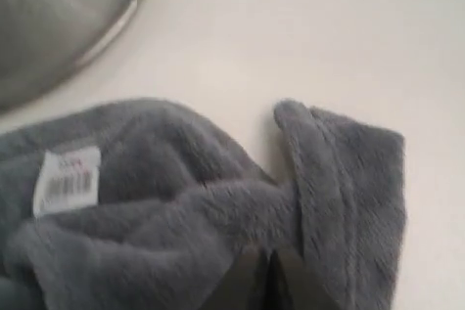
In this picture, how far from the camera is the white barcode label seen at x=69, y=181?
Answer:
Approximately 9.5 inches
